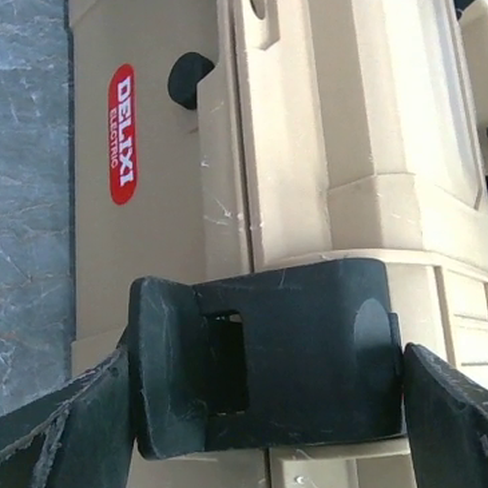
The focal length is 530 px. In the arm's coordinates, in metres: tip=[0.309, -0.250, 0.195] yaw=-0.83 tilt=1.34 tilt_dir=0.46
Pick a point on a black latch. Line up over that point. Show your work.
Black latch: pixel (286, 353)
Where the gripper would land: (273, 363)
Error right in the image ≈ -0.004 m
Error up in the image ≈ 0.001 m
Image right, in the arm's axes = (cos(yaw), sin(yaw)) = (cos(-0.83), sin(-0.83)) = (0.675, -0.738)
Image up, in the arm's axes = (-sin(yaw), cos(yaw)) = (0.738, 0.675)
Move = error right · image right + error up · image up = -0.004 · (0.675, -0.738) + 0.001 · (0.738, 0.675) = (-0.002, 0.004) m
New position = tip + move = (0.309, -0.250) + (-0.002, 0.004) = (0.307, -0.246) m
Distance to move = √((-0.002)² + 0.004²) = 0.004 m
Lined up to begin with (within 0.02 m)? 0.004 < 0.02, so yes
